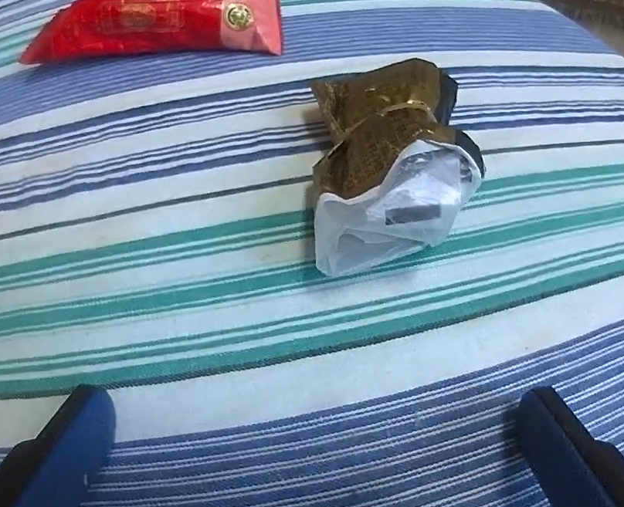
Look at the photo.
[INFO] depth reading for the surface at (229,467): 0.10 m
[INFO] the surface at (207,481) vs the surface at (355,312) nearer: the surface at (207,481)
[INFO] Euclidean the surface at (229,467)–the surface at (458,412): 0.06 m
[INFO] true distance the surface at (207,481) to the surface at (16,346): 0.07 m
